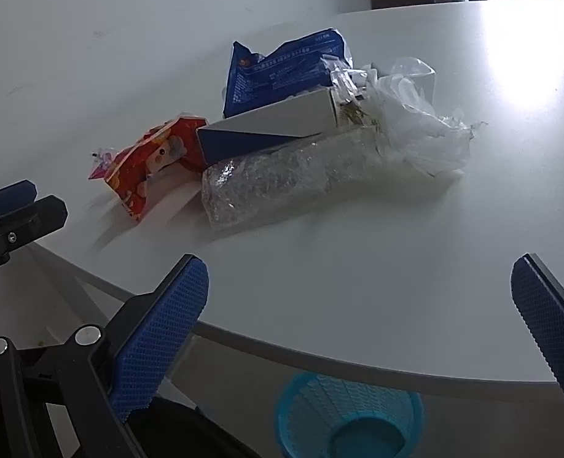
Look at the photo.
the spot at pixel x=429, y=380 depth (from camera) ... 16.6 centimetres.
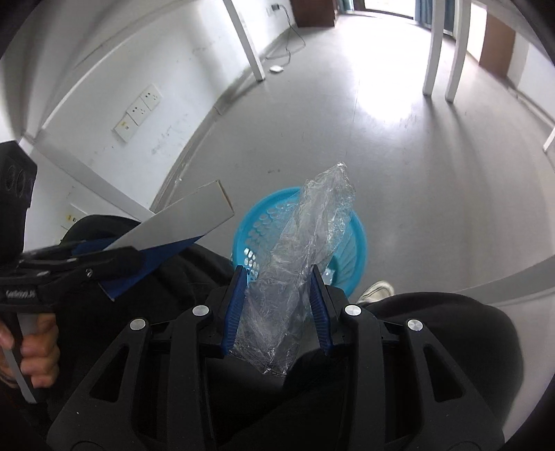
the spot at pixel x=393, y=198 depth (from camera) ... 63.4 centimetres.
